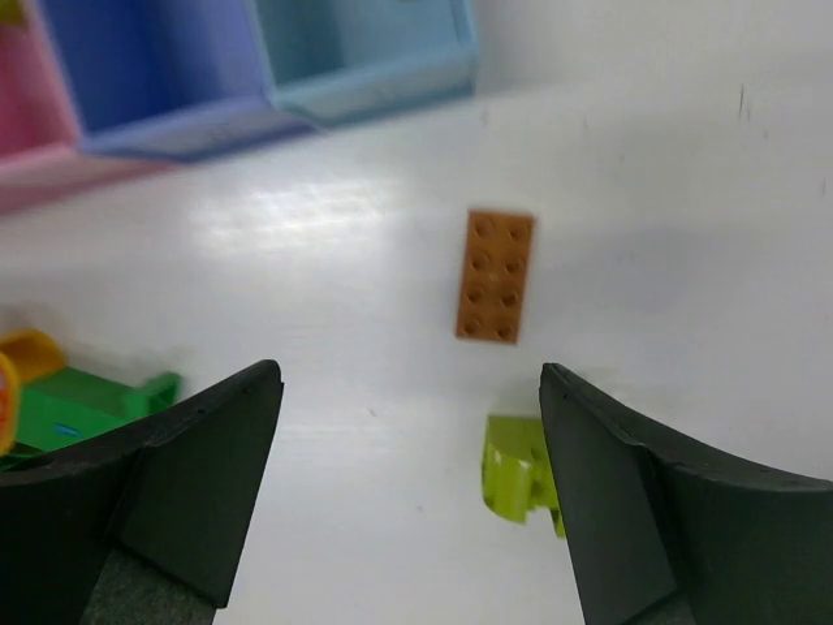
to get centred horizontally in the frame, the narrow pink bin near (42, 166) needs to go right.
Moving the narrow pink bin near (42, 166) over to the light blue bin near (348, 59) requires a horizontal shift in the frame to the right.
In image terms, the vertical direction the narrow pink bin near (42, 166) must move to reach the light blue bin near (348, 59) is up.
